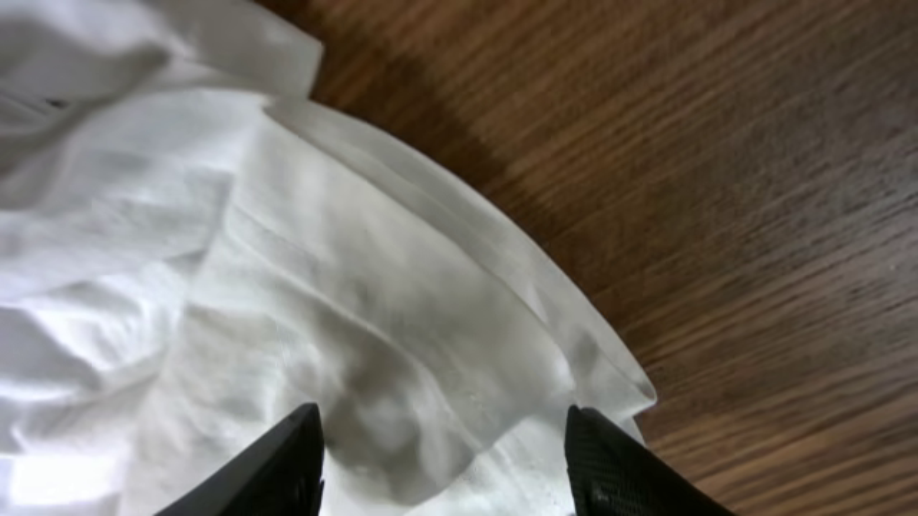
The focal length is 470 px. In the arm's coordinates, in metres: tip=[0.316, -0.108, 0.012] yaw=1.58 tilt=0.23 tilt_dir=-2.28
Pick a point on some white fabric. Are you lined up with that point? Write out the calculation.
White fabric: pixel (428, 331)
Going straight down, the gripper lands at: (464, 391)
Offset right in the picture ≈ -0.009 m
Offset up in the picture ≈ 0.014 m
Picture right, in the arm's axes = (cos(yaw), sin(yaw)) = (cos(1.58), sin(1.58)) = (-0.009, 1.000)
Picture up, in the arm's axes = (-sin(yaw), cos(yaw)) = (-1.000, -0.009)
Move = offset right × picture right + offset up × picture up = -0.009 × (-0.009, 1.000) + 0.014 × (-1.000, -0.009) = (-0.014, -0.009) m
Goal = tip + move = (0.316, -0.108) + (-0.014, -0.009) = (0.302, -0.117) m
Distance to move = √((-0.014)² + (-0.009)²) = 0.017 m
Lined up (within 0.02 m)? 0.017 < 0.02, so yes
